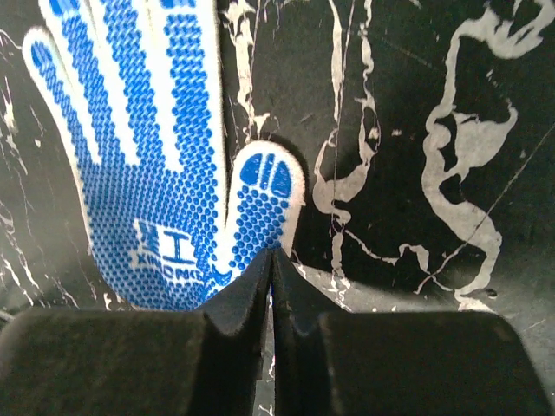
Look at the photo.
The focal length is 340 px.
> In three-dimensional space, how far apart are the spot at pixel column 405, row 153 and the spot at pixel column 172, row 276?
13.5 cm
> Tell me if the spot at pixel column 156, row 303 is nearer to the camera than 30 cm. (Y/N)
Y
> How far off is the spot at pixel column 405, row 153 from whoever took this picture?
11.1 cm
